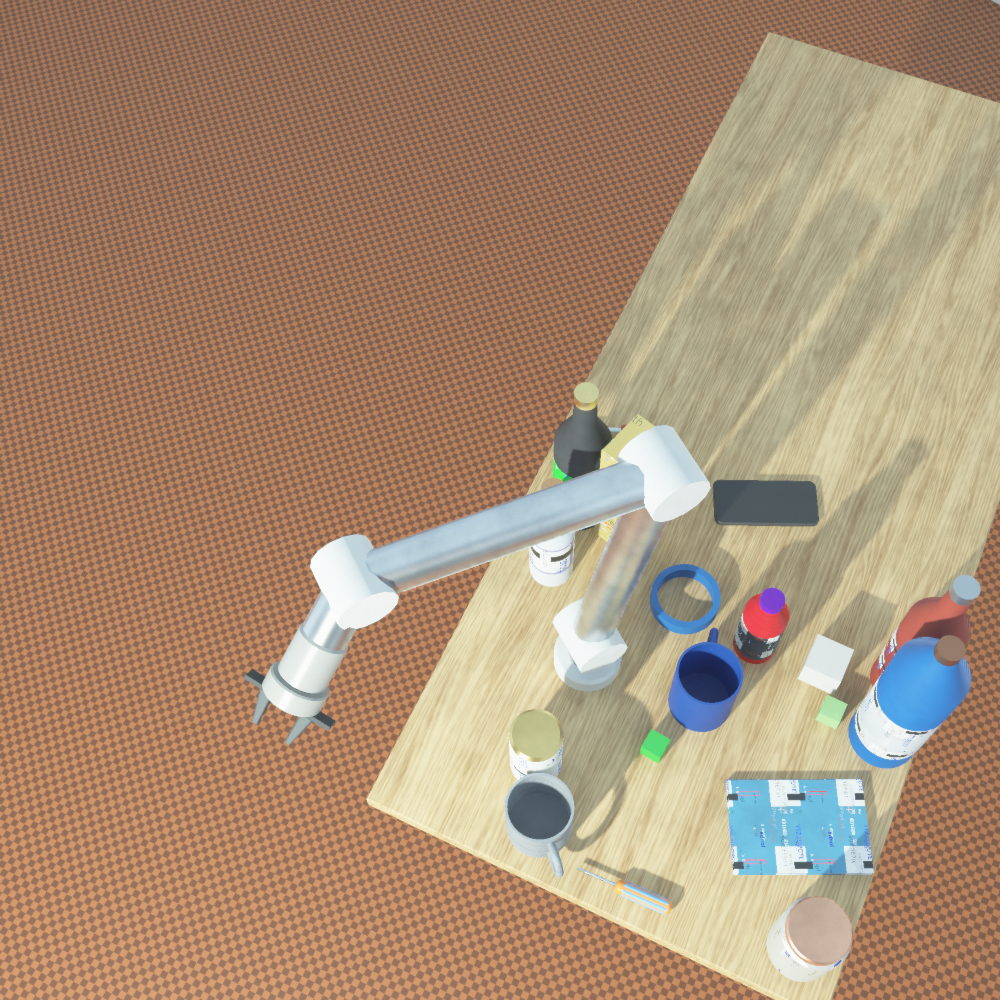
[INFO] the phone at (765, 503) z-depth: 1.82m.
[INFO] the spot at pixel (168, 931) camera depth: 2.46m.
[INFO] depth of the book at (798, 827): 1.61m.
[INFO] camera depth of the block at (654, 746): 1.64m.
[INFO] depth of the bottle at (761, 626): 1.62m.
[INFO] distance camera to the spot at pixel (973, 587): 1.44m.
